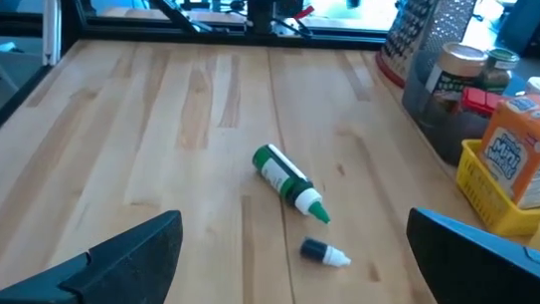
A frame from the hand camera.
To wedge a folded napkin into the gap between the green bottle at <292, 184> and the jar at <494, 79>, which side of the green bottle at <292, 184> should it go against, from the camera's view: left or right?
Right

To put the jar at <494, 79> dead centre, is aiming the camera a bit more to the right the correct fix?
Yes

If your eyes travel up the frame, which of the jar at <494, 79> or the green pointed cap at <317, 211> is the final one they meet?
The jar

